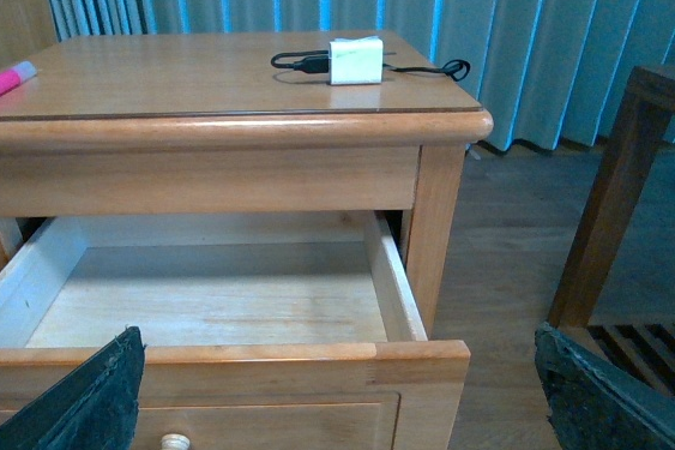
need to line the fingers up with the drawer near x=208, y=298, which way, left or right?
It's left for the drawer near x=208, y=298.
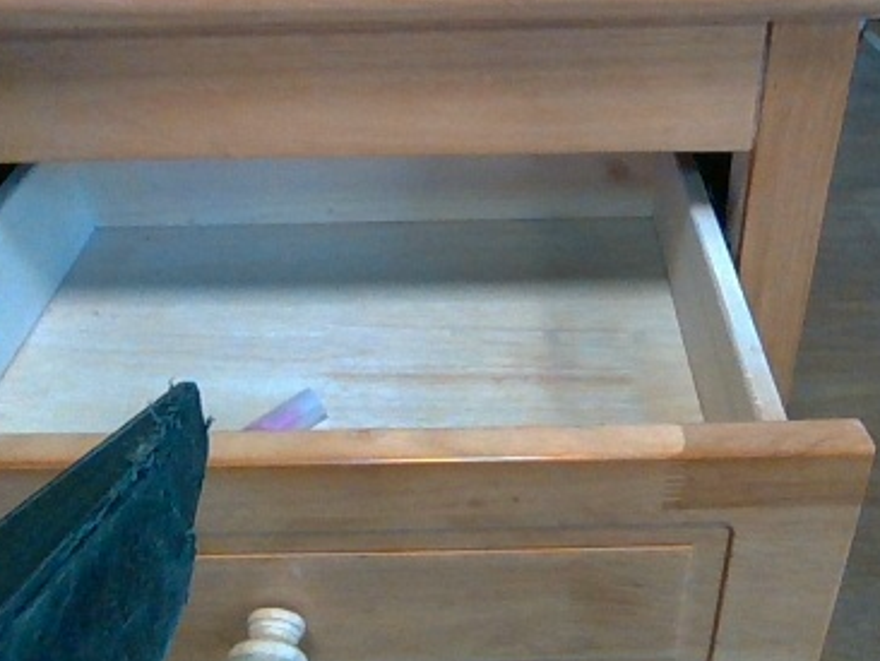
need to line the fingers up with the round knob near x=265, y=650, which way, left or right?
It's left for the round knob near x=265, y=650.
